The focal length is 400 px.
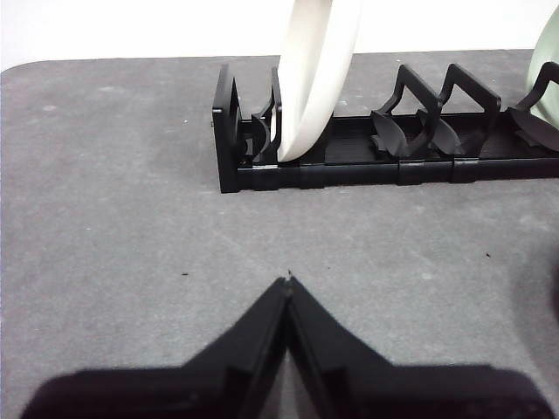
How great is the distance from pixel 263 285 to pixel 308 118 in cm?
12.3

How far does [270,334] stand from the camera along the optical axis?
0.09 m

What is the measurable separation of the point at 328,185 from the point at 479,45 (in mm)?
524

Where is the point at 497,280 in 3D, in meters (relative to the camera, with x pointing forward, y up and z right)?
(0.270, -0.048, 0.143)

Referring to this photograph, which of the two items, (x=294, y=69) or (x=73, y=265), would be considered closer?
(x=73, y=265)

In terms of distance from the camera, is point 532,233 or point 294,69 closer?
point 532,233

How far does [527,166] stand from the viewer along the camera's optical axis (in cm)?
36.3

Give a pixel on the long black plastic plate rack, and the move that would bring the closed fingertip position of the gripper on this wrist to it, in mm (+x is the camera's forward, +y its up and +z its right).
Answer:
(367, 161), offset (231, 73, 72)

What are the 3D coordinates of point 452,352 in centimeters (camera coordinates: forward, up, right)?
(22.7, -8.1, 9.5)

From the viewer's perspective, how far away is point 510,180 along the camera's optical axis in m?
0.37

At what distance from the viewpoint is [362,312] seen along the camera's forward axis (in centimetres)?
24.8

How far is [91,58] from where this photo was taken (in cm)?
66.0

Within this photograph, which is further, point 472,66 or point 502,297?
point 472,66

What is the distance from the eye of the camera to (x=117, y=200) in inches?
13.51

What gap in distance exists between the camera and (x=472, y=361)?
222mm

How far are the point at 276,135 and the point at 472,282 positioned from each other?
194mm

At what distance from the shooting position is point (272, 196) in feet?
1.14

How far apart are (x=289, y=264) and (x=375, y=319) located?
0.231 ft
